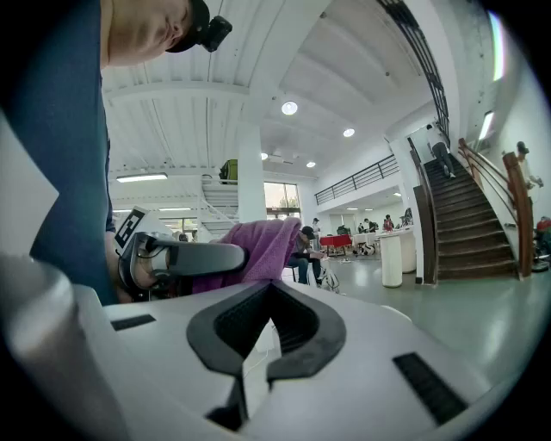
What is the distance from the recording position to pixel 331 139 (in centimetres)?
576.2

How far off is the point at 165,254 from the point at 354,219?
1001.6 centimetres

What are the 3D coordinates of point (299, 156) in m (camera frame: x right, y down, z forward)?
(1.432, -3.477, 6.989)

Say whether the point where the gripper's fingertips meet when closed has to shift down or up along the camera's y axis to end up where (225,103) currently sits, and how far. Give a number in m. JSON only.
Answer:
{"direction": "up", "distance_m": 1.523}

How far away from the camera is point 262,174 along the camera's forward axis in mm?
1396

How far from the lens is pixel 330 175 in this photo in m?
7.742

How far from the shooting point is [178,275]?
109 millimetres

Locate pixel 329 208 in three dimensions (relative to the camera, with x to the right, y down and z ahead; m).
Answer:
(3.479, -0.518, 7.839)

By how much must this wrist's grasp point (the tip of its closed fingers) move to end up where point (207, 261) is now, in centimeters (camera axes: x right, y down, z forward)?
(-5.8, -1.0, 0.9)

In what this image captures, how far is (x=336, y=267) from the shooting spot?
117.12 inches

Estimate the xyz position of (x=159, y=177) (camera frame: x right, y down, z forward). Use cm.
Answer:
(-228.3, -78.3, 204.8)

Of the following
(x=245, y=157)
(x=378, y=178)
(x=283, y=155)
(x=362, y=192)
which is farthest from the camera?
(x=283, y=155)

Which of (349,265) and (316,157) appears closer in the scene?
(349,265)

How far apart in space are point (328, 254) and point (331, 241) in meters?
0.901

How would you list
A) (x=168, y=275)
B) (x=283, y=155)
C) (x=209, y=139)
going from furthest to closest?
(x=283, y=155) → (x=209, y=139) → (x=168, y=275)

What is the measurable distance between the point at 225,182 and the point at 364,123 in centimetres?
696.5

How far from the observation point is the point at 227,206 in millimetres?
2125

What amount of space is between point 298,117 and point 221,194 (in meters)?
4.994

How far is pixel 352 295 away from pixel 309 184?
8.275 metres

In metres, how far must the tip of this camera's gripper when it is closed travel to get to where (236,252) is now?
0.039

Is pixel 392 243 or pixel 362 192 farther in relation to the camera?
pixel 362 192

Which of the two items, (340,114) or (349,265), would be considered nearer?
(349,265)

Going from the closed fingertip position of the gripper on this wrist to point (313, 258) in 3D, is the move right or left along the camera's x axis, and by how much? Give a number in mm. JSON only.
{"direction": "right", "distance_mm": 630}

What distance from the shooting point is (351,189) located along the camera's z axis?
6334mm

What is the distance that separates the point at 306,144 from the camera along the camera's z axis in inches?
240.65

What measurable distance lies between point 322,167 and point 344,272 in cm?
726.1

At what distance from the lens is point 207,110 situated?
1.350m
